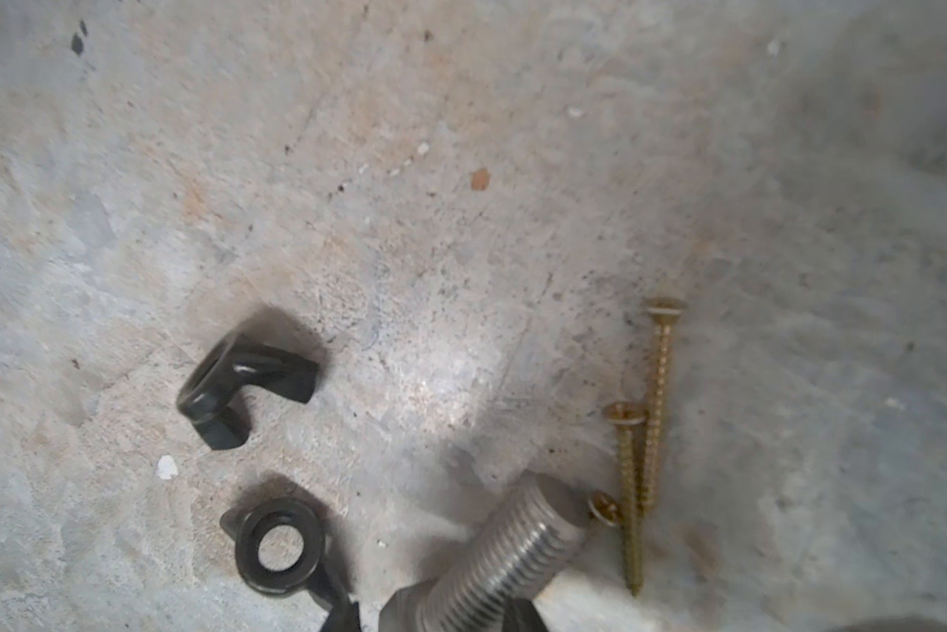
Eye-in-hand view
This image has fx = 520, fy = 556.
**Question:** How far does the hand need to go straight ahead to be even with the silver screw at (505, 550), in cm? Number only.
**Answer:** 0.9

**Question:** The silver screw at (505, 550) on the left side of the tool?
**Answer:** no

